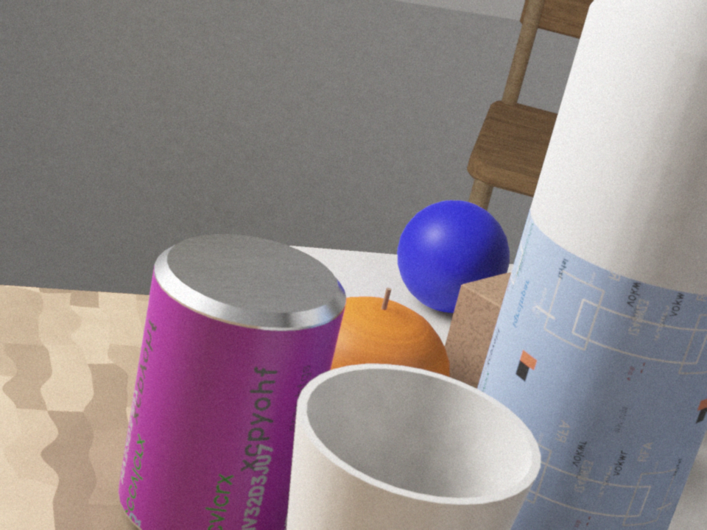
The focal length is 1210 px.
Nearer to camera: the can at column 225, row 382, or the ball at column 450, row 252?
the can
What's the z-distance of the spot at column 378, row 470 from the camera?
438 mm
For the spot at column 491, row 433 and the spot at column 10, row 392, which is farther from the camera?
the spot at column 10, row 392
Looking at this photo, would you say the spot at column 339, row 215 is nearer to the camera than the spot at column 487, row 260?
no
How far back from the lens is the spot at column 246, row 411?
442 mm
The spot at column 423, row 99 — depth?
3812 mm
